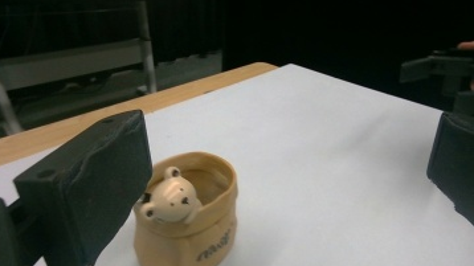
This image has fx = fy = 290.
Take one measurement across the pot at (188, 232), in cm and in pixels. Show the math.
True span ≈ 7.6 cm
Edge pixels: (135, 220), (236, 220)
Apparent span = 236 - 135 = 101 px
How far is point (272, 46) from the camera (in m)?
1.375
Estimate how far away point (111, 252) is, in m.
0.247
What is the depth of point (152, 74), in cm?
184.7
